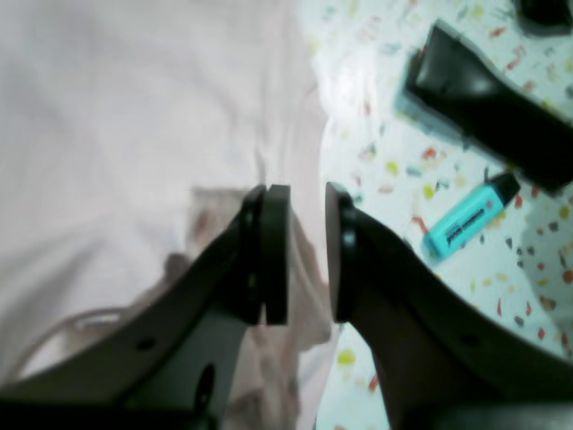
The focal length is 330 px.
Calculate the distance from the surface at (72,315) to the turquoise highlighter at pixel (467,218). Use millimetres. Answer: 280 mm
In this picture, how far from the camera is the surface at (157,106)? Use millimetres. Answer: 214 mm
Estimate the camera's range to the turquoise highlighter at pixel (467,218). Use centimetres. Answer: 25.8 cm
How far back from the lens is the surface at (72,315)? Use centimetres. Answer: 18.7 cm
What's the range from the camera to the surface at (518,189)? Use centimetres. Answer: 27.5 cm
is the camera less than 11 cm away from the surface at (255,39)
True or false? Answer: false
